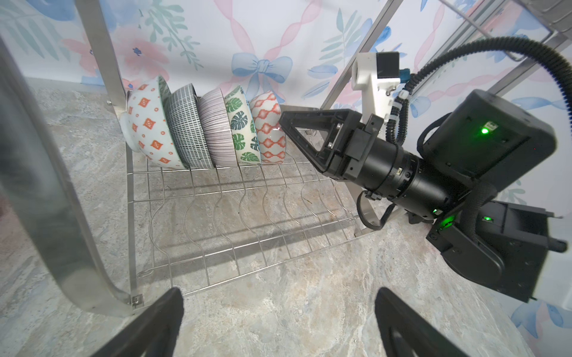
Camera distance of the racked lattice bowl at x=269, y=132?
11.7 in
Could you estimate how far the surface at x=98, y=148 is from the camera?
12.2 in
how far away is the surface at x=392, y=22 from the racked lattice bowl at x=269, y=132
17.2 in
Compute the depth of the surface at x=421, y=302 in camera coordinates.
15.4 in
For this image, determine the depth of the surface at x=237, y=122.
10.8 in
Estimate how far from the lens the surface at x=392, y=22 is.
18.6 in
distance from camera to the surface at x=418, y=172?
8.0 in
In the actual world, the surface at x=237, y=122 is how far from the surface at x=421, y=302?
18.2 in
